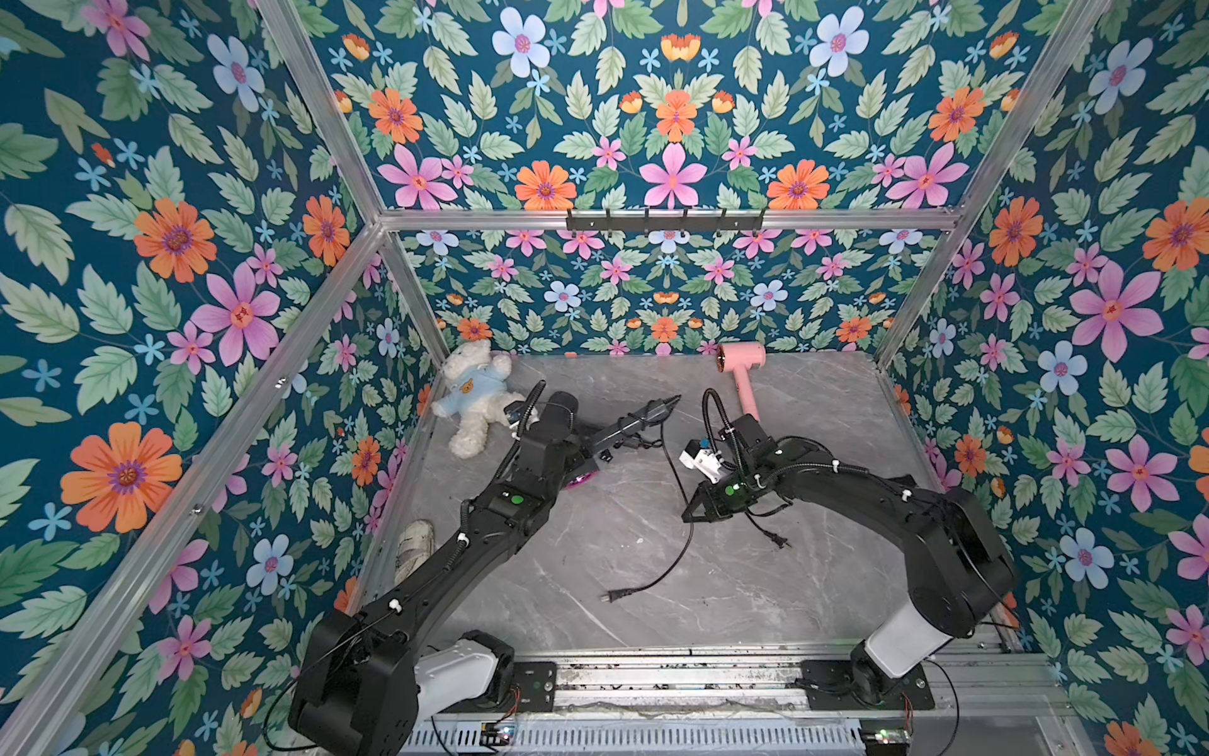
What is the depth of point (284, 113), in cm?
72.8
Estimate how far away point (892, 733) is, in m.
0.71
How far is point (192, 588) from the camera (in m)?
0.59
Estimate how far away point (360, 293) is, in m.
0.93
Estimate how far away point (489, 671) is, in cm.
62.8
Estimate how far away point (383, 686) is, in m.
0.39
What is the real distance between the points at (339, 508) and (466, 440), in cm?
25.7
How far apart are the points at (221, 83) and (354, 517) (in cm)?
71.9
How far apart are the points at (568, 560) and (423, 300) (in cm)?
71.0
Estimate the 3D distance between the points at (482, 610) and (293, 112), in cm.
89.4
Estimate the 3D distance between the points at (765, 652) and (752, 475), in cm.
36.8
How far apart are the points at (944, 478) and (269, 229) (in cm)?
136.5
